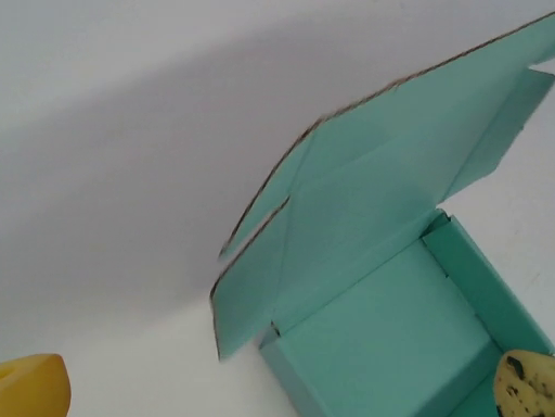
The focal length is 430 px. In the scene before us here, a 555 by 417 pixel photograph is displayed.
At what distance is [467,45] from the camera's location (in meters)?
0.410

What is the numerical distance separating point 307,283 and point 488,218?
0.629 ft

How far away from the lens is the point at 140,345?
233 mm

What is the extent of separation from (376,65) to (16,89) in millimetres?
273

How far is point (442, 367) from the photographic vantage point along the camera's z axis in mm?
274

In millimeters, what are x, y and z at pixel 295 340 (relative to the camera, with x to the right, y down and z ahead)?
(11, 80, 256)

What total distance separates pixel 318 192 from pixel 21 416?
0.103 m

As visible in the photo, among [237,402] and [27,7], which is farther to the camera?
[27,7]

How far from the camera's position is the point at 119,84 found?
0.293 meters

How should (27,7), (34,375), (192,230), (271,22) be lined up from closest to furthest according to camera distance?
(34,375) → (192,230) → (27,7) → (271,22)

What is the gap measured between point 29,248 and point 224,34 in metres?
0.211

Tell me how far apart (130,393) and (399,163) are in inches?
7.07

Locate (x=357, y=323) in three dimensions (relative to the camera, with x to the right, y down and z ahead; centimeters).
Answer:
(5.1, 7.3, 27.1)

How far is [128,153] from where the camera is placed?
10.84 inches

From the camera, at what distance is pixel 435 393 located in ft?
0.871

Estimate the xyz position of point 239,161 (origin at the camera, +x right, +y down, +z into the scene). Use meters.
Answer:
(-0.027, -0.032, 0.294)

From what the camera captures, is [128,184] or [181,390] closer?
[181,390]

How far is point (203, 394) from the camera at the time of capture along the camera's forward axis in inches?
9.11

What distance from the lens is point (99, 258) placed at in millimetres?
245

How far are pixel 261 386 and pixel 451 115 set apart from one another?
0.571 feet

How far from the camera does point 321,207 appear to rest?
0.158 meters

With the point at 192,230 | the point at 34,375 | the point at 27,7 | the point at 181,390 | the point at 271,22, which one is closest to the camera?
the point at 34,375
